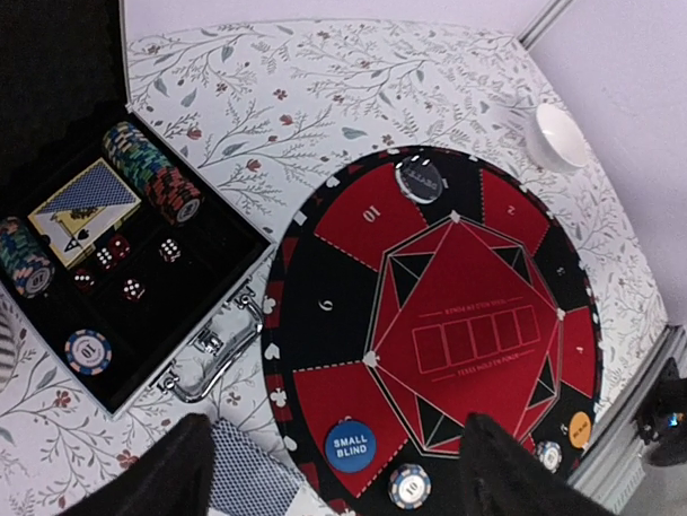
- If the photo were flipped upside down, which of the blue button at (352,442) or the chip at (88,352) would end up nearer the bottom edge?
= the chip
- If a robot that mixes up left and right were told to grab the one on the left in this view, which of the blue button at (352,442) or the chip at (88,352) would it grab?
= the blue button
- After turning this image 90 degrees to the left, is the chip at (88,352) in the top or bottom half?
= bottom
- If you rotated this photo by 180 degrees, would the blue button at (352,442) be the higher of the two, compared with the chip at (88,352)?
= yes
